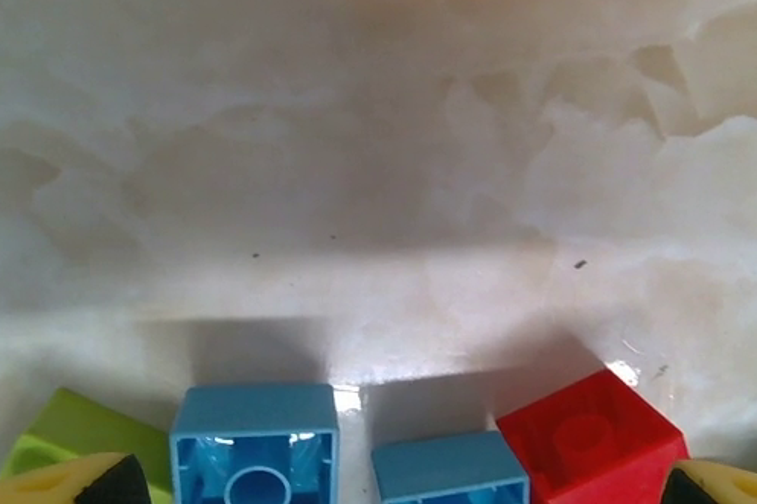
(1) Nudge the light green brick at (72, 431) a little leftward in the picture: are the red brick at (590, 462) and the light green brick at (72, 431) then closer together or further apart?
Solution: Further apart.
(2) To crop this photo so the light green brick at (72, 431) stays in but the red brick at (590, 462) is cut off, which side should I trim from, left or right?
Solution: Right.
